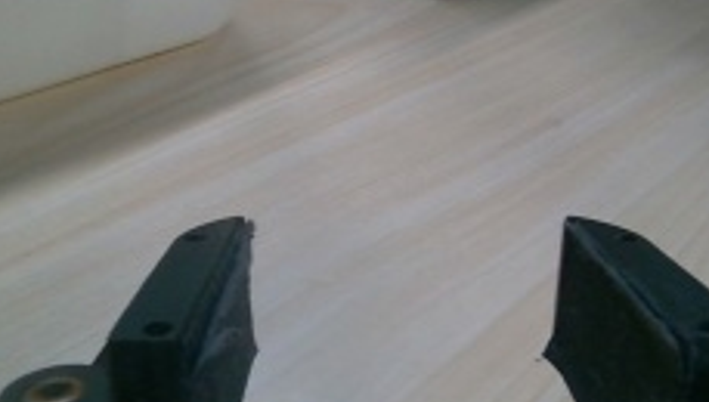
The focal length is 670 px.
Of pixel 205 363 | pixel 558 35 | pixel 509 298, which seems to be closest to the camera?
pixel 205 363

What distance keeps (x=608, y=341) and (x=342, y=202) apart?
0.407ft

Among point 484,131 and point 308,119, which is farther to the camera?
point 484,131

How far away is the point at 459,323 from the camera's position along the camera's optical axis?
0.19m

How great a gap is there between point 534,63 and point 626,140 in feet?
0.16

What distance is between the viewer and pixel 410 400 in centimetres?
16.8

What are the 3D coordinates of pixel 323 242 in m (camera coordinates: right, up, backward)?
(-0.009, -0.012, -0.191)

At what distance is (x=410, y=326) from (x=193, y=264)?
0.10 m

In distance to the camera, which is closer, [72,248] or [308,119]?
[72,248]

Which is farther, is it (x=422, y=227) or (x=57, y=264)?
(x=422, y=227)

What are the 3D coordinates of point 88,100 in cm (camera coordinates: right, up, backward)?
(-7.8, 2.9, -19.6)

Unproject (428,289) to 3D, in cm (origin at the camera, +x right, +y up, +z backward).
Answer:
(2.1, -2.5, -19.2)

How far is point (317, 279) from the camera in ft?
0.60

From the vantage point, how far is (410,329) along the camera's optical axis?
18.2cm

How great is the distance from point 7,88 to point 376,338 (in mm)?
120

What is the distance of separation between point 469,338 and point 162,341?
129mm

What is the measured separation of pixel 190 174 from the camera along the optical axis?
0.627ft

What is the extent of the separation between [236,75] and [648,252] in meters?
0.16

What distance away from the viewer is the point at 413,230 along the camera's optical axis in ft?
0.67

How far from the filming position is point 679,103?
298mm

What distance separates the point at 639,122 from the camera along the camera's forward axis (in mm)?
279

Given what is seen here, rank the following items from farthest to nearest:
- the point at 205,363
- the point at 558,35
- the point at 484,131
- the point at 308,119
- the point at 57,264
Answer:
the point at 558,35, the point at 484,131, the point at 308,119, the point at 57,264, the point at 205,363

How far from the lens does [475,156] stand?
23.5cm
